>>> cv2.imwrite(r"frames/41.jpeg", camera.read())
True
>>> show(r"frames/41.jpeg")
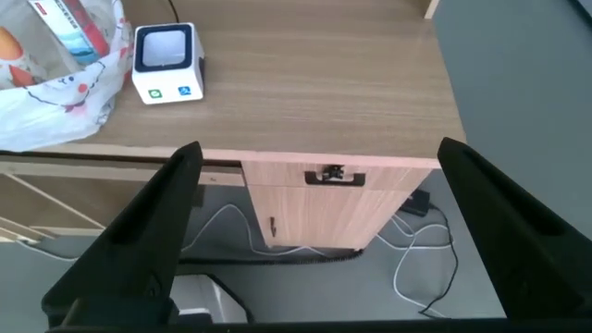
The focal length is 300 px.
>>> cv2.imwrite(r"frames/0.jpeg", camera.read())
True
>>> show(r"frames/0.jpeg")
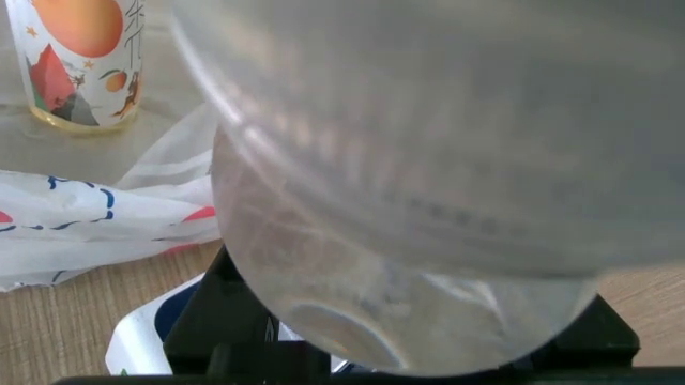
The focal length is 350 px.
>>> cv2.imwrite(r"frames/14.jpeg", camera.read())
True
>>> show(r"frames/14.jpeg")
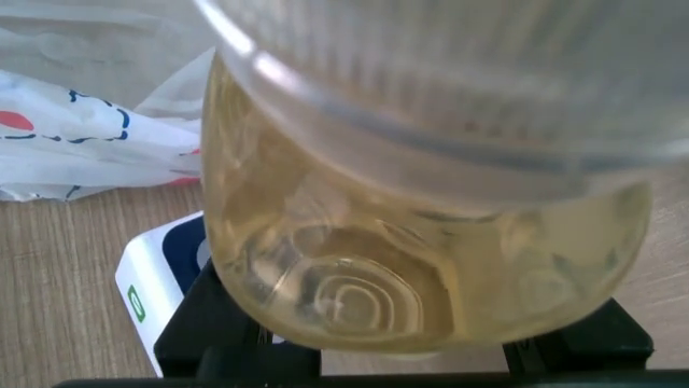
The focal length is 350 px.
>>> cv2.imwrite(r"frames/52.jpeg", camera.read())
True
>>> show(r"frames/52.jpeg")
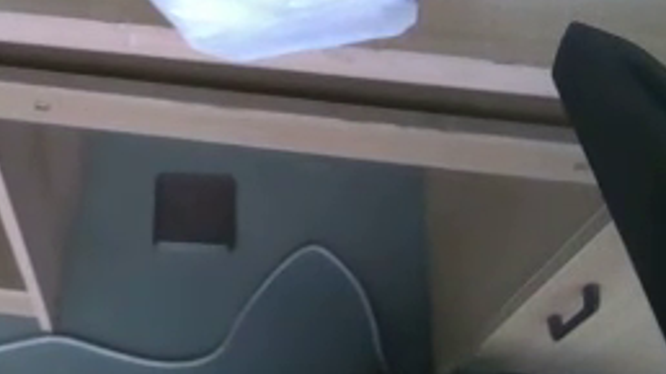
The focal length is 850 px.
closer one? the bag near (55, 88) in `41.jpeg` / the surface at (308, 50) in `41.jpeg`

It's the bag near (55, 88) in `41.jpeg`.

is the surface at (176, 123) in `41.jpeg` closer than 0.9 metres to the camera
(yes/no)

Yes

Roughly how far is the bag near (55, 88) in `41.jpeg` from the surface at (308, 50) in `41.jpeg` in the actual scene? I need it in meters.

Estimated: 0.372 metres.

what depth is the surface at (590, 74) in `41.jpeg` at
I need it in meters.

About 1.515 metres.

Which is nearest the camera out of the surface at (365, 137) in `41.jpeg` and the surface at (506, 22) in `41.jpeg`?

That's the surface at (365, 137) in `41.jpeg`.

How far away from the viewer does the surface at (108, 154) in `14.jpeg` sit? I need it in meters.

0.181 metres or so.

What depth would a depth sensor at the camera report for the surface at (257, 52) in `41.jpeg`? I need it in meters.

About 0.513 metres from the camera.

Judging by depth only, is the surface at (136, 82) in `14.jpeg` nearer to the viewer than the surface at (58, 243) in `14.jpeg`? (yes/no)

No

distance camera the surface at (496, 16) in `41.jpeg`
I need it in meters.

Maybe 1.741 metres.

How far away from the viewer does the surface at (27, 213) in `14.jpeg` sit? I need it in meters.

It's roughly 0.171 metres from the lens.

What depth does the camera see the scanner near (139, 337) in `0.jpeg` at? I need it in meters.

The scanner near (139, 337) in `0.jpeg` sits about 0.161 metres away.

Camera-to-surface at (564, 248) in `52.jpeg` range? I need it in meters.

I'd estimate 0.760 metres.

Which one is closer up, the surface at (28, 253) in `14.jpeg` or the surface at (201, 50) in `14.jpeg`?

The surface at (28, 253) in `14.jpeg` is the nearer one.

